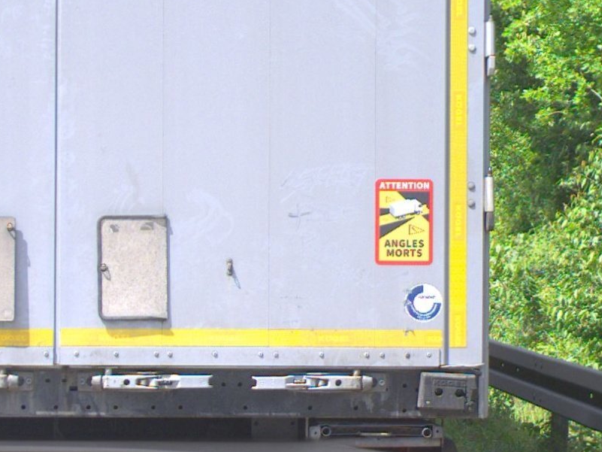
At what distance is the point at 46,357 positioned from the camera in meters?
7.40

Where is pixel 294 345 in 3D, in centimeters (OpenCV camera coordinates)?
(-2, 34, 747)

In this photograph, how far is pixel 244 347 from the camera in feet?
24.5

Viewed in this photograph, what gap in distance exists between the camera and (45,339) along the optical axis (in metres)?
7.43

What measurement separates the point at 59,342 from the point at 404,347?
1004 mm

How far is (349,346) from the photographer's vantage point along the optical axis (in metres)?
7.49

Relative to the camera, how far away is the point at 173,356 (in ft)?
24.3

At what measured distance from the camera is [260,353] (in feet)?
24.5

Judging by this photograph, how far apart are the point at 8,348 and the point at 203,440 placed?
12.4 feet

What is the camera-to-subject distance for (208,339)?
7.47m

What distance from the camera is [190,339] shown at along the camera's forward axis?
746 cm

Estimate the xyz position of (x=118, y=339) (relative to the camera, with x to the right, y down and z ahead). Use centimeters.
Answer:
(-53, 32, 743)

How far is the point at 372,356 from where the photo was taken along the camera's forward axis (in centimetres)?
745

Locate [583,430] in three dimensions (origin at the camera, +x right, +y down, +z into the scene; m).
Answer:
(1.63, 1.18, 14.90)
